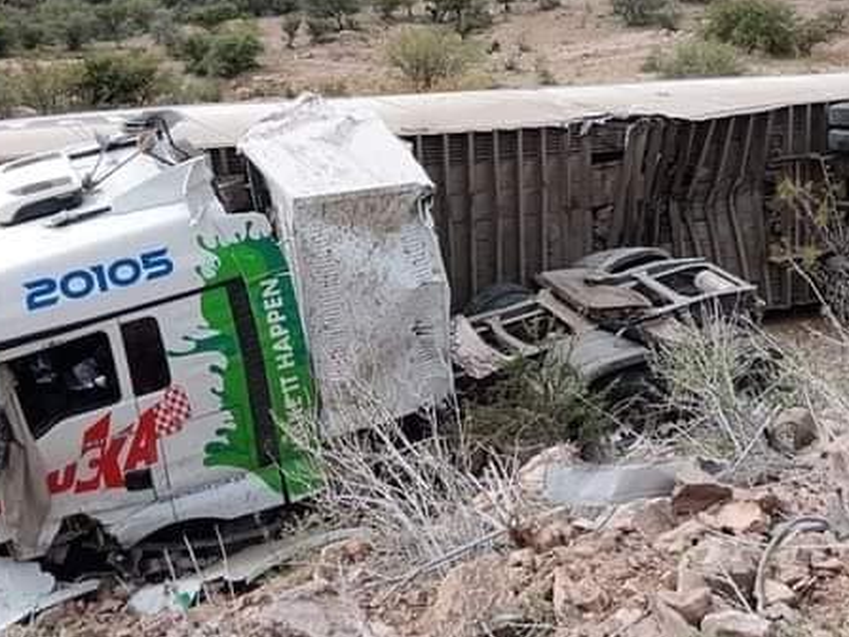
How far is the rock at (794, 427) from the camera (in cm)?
623.8
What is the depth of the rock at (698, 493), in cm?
522.7
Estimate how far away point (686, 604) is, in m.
4.145
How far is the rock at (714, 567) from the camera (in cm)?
446.1
